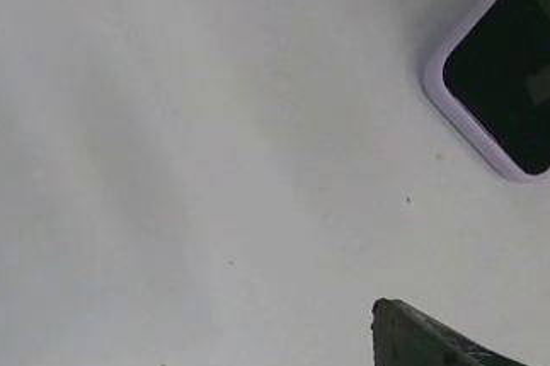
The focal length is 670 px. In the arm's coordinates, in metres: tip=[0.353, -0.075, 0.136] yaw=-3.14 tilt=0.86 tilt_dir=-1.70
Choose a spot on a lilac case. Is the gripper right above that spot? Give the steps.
Lilac case: pixel (464, 121)
Where the gripper would land: (138, 280)
Gap right in the image ≈ 0.139 m
Gap up in the image ≈ 0.066 m
Image right, in the arm's axes = (cos(yaw), sin(yaw)) = (cos(-3.14), sin(-3.14)) = (-1.000, -0.002)
Image up, in the arm's axes = (-sin(yaw), cos(yaw)) = (0.002, -1.000)
Move = gap right · image right + gap up · image up = 0.139 · (-1.000, -0.002) + 0.066 · (0.002, -1.000) = (-0.139, -0.066) m
Target = tip + move = (0.353, -0.075) + (-0.139, -0.066) = (0.214, -0.141) m
Length of the move = √((-0.139)² + (-0.066)²) = 0.154 m
Lined up (within 0.02 m)? 0.154 ≥ 0.02, so no
